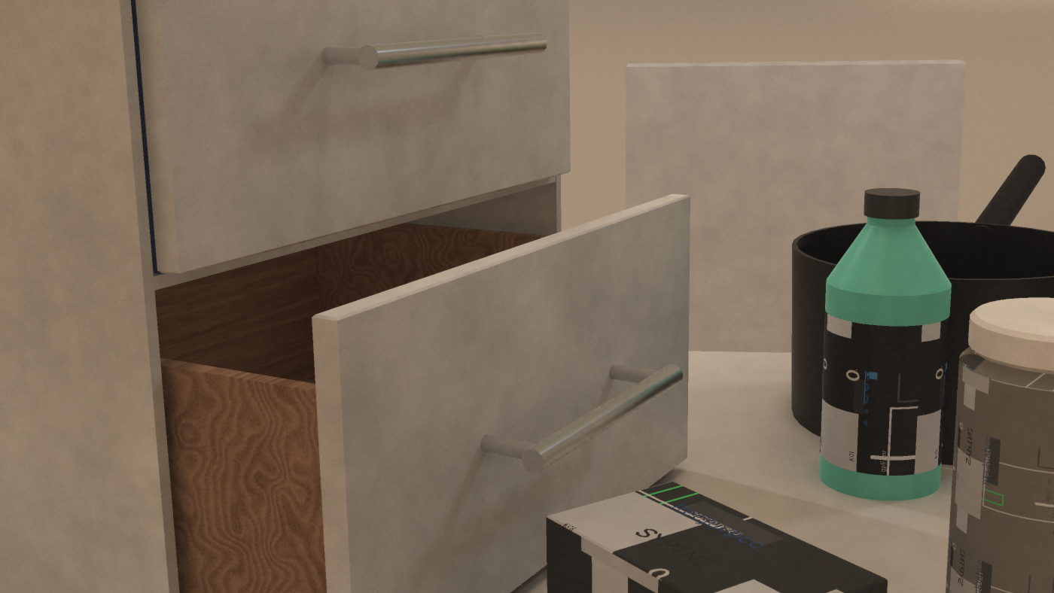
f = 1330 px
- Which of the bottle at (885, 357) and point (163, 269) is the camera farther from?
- The bottle at (885, 357).
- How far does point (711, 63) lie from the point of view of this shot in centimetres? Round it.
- 207cm.
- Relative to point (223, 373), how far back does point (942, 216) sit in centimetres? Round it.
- 154cm.
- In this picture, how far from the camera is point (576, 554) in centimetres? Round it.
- 55cm.
